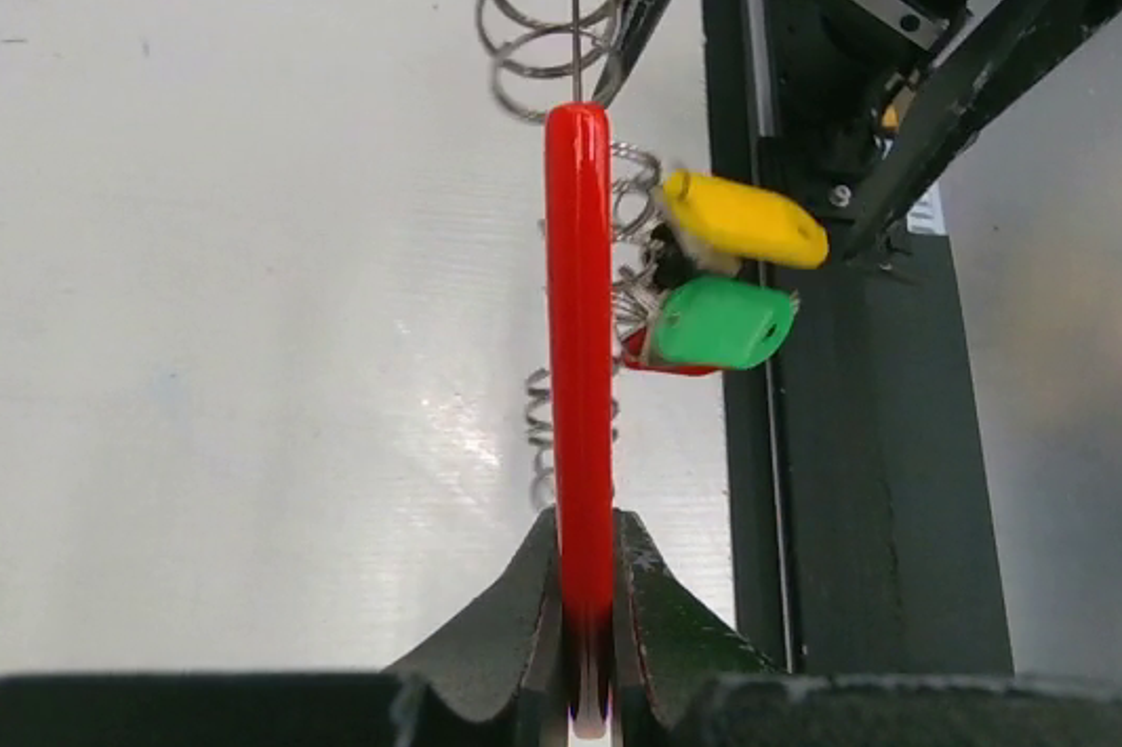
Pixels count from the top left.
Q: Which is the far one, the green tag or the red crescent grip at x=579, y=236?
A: green tag
